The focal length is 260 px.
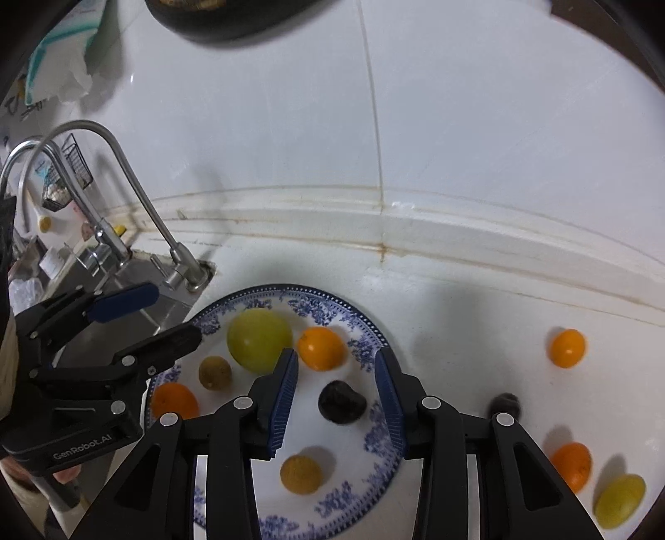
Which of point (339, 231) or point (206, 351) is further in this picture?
point (339, 231)

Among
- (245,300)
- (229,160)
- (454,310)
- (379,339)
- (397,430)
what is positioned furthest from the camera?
(229,160)

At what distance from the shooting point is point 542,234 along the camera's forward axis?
18.0cm

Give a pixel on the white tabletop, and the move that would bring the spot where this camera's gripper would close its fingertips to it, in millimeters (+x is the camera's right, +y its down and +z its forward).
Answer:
[478,316], offset (119, -11, 63)

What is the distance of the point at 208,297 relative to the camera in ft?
0.844

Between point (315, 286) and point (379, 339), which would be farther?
point (315, 286)

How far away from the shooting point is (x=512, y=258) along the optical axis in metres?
0.204

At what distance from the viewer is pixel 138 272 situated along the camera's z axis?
350 millimetres

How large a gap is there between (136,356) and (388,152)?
0.226 meters

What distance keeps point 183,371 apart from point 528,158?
0.346 m

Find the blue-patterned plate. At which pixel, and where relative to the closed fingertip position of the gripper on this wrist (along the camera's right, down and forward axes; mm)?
[366,324], offset (21, -8, 62)

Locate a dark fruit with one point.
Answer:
[341, 402]

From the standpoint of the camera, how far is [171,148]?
0.254m

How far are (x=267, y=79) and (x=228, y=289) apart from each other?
21.5cm

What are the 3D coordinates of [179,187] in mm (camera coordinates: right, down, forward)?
(-236, -148, 311)

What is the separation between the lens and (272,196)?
0.891 feet

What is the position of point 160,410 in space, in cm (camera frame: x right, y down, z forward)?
(-13.2, 9.3, 14.2)

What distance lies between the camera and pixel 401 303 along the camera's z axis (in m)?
0.215

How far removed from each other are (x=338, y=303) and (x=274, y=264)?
102 millimetres

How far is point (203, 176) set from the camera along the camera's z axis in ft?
0.920
